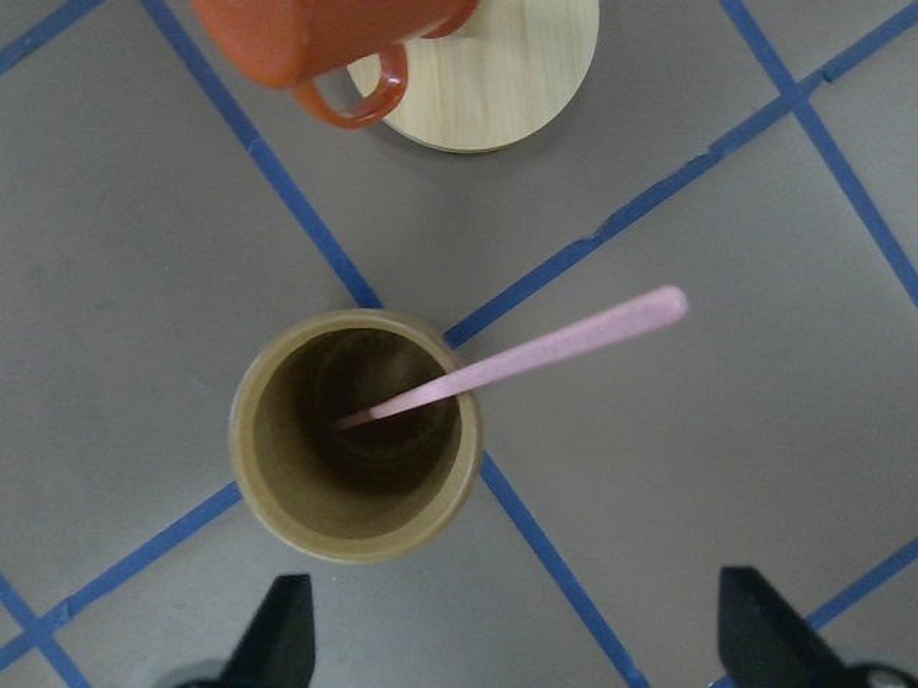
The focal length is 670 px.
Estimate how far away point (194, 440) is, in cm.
34.1
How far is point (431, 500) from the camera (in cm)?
23.2
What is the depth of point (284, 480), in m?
0.24
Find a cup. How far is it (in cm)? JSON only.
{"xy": [301, 486], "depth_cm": 25.2}
